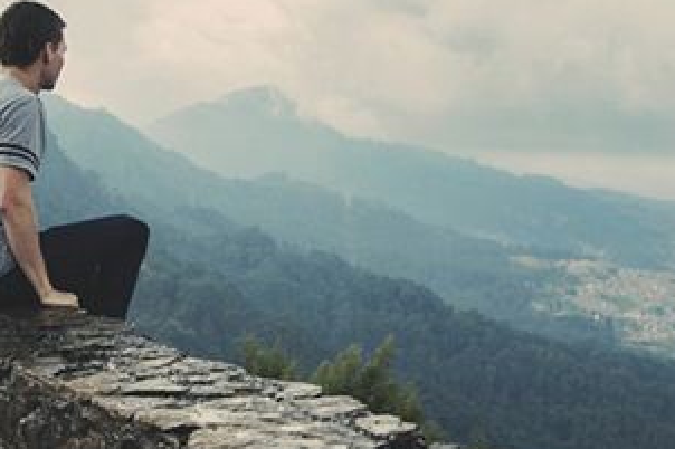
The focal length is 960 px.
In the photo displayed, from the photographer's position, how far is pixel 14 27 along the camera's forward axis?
5.33 meters

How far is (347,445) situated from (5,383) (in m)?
1.73

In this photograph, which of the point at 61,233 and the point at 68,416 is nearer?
the point at 68,416

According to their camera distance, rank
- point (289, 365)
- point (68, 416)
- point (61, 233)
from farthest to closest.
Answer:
point (289, 365), point (61, 233), point (68, 416)

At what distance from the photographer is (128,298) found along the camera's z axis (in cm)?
620

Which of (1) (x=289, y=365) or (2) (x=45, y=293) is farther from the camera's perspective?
(1) (x=289, y=365)

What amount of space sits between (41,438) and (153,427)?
82 cm

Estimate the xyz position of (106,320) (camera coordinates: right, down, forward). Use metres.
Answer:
(-1.28, 0.54, 5.59)

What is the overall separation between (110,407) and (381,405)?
61.1 ft

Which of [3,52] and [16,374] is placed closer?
[16,374]

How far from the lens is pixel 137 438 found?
12.4ft

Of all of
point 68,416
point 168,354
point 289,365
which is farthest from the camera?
point 289,365

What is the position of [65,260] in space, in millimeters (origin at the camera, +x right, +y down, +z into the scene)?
(-1593, 210, 5940)

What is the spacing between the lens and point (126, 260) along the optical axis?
237 inches

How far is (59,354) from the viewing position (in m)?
4.73

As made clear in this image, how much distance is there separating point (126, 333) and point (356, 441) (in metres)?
1.88

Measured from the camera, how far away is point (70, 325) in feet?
17.6

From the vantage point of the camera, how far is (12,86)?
5243 mm

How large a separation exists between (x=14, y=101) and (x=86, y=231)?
103cm

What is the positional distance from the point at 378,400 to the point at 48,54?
1888 cm

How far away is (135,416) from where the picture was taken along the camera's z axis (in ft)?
12.4

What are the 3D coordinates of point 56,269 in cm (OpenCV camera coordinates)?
(-164, 26, 594)

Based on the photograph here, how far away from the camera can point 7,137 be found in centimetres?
518
